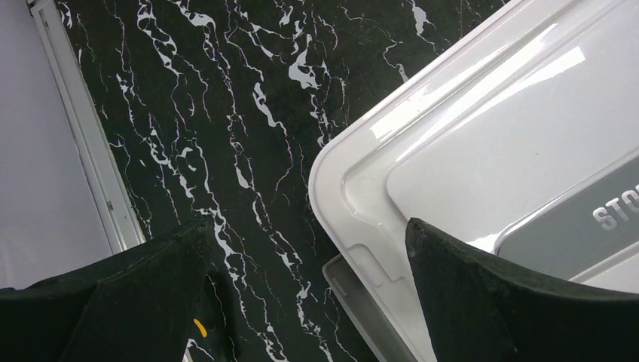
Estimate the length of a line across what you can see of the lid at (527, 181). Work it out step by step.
Physical size: about 12.3 cm
Edges: (438, 57), (589, 267)
Size in pixels = sqrt((589 - 438)^2 + (267 - 57)^2) = 259 px
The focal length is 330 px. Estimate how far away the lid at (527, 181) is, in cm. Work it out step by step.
Depth = focal length * physical size / size in pixels = 330 * 12.3 / 259 = 15.7 cm
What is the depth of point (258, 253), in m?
0.357
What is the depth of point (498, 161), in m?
0.158
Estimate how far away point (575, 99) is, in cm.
15.0
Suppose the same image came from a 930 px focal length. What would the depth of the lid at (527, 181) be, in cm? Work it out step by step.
Depth = focal length * physical size / size in pixels = 930 * 12.3 / 259 = 44.2 cm
